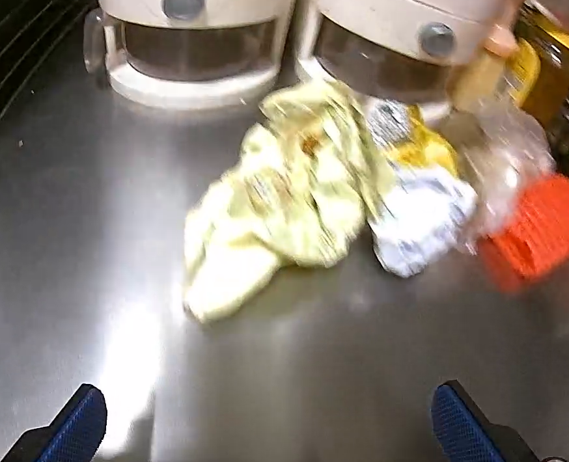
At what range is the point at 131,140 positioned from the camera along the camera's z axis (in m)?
0.266

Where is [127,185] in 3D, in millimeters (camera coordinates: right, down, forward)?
(-98, -31, 239)

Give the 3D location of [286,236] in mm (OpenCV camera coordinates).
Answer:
(1, 2, 185)

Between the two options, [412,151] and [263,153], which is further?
[412,151]

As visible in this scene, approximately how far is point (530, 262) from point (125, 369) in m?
0.264

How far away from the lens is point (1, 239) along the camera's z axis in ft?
0.652

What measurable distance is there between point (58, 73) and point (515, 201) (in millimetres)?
386

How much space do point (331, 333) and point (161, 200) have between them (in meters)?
0.127

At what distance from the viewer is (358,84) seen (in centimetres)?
32.1

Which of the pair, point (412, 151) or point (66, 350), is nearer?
point (66, 350)

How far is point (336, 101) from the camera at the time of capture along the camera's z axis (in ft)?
0.714

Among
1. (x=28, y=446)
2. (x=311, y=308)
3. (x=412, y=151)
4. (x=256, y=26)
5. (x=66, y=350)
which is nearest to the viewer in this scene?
(x=28, y=446)

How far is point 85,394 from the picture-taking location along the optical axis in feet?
0.308

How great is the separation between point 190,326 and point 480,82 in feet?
1.153

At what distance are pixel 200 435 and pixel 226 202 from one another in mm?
109

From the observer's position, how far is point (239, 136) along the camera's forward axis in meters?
0.285

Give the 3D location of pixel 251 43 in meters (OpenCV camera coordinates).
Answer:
(-0.025, -0.150, 0.295)

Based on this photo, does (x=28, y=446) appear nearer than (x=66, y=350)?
Yes

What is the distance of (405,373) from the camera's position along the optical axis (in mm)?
194

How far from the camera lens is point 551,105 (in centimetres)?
32.4

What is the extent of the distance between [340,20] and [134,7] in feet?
0.490

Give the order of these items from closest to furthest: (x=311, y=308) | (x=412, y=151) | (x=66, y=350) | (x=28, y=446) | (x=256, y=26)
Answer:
(x=28, y=446)
(x=66, y=350)
(x=311, y=308)
(x=412, y=151)
(x=256, y=26)

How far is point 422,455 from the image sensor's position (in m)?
0.167
